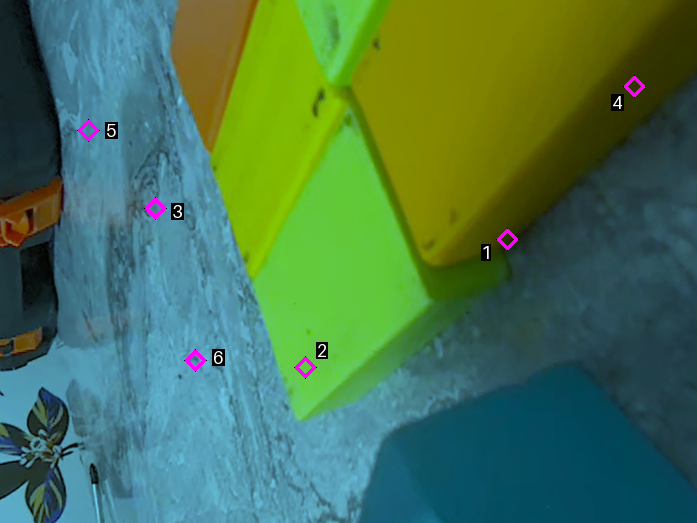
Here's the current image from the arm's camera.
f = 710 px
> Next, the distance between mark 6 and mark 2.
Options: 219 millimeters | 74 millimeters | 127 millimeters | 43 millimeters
127 millimeters
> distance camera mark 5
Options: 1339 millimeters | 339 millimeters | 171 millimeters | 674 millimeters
339 millimeters
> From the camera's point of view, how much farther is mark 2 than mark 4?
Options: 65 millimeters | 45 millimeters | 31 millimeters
65 millimeters
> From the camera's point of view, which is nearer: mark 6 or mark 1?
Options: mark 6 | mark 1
mark 1
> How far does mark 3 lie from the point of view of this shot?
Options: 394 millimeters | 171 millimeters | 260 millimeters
260 millimeters
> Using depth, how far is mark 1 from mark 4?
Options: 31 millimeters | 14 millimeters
31 millimeters
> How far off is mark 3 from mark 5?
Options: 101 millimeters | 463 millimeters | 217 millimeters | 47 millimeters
101 millimeters
